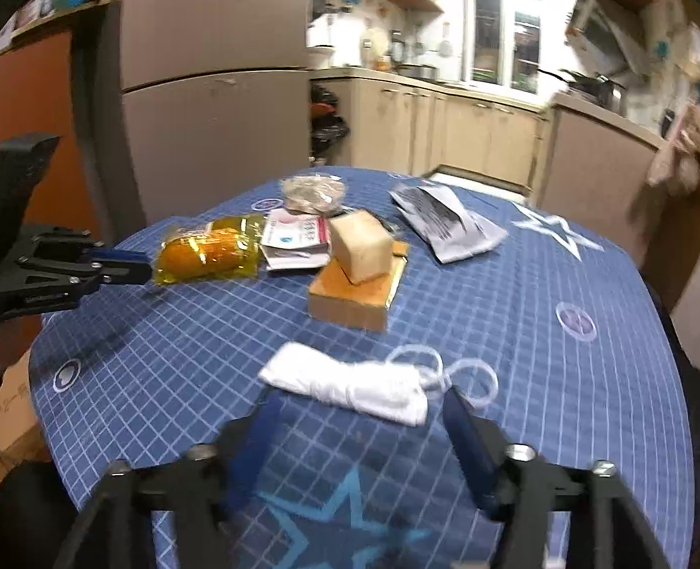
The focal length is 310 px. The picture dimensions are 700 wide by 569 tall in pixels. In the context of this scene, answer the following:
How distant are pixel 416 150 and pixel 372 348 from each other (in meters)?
2.072

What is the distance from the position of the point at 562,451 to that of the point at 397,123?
180.1 cm

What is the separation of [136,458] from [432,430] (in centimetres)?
17.0

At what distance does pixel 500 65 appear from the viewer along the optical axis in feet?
7.053

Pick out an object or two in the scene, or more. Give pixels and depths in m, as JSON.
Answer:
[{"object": "grey printed bag", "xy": [445, 216], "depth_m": 0.288}, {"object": "gold box", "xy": [355, 290], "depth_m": 0.207}, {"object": "rolled white face mask", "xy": [352, 383], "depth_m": 0.158}, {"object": "tan block", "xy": [360, 243], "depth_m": 0.200}, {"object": "fridge", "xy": [213, 101], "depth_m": 0.602}]

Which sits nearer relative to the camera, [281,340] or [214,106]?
[281,340]

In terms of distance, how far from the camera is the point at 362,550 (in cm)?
9.5

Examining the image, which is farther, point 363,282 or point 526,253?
point 526,253

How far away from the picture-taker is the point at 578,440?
126 millimetres

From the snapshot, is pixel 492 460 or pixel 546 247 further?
pixel 546 247

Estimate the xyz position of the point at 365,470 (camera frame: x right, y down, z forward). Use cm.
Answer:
(0.7, 8.9, 12.9)

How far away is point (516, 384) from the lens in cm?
16.6

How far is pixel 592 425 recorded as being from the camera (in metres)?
0.132

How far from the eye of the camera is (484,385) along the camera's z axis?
16.7cm

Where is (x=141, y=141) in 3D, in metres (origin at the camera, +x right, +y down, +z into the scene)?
(-0.450, -0.321, 0.500)

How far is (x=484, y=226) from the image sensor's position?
306 mm

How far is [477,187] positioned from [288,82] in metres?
1.888

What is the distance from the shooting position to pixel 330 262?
0.233 m
